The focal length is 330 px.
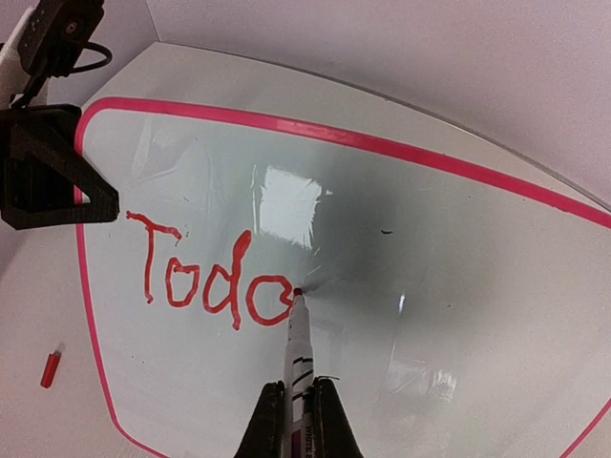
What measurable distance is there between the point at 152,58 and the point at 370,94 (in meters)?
0.41

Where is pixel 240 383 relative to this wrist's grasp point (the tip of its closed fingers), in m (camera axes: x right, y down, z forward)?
(-0.033, 0.035, 0.079)

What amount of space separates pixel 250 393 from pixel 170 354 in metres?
0.05

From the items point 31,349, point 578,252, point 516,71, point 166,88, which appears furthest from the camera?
point 166,88

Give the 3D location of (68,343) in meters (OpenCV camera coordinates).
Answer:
(-0.258, 0.127, 0.290)

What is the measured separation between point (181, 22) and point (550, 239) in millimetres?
662

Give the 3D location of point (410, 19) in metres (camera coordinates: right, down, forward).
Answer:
(0.143, -0.271, 0.346)

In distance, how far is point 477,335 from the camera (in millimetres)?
134

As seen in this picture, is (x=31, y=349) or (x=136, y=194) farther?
(x=31, y=349)

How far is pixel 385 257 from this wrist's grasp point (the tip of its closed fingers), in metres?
0.07

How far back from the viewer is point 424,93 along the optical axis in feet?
1.44

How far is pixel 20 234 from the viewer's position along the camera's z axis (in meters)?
0.36

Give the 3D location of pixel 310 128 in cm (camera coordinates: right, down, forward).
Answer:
(0.5, -4.0, 12.4)

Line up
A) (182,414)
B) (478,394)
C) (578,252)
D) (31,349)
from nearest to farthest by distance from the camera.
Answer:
(578,252) → (478,394) → (182,414) → (31,349)

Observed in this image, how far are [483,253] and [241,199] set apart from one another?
0.347 ft

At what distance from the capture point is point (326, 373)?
0.514 feet

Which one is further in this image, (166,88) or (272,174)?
(166,88)

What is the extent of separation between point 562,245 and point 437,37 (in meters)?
0.35

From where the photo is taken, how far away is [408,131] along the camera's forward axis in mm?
415

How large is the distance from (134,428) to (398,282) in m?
0.25

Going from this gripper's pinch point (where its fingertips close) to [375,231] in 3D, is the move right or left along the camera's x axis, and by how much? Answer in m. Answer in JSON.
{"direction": "right", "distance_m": 0.032}

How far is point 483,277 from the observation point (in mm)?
125

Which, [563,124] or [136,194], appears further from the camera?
[563,124]

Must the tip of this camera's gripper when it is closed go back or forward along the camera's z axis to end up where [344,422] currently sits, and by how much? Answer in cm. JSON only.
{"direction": "back", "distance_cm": 2.3}

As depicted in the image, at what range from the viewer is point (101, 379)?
0.21 m

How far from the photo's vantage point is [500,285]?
125 mm

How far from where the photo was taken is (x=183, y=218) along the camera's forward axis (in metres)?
0.15
